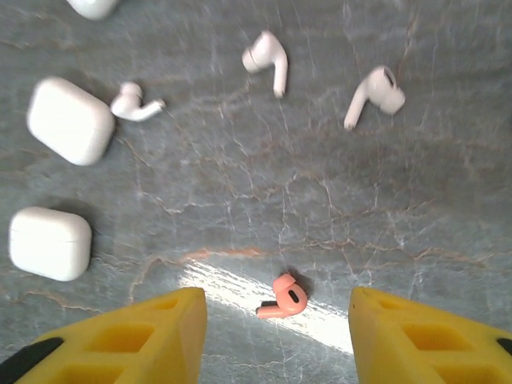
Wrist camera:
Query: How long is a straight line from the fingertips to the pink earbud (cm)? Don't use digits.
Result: eight centimetres
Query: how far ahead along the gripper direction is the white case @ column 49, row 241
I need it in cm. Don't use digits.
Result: ten centimetres
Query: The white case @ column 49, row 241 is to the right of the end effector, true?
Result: no
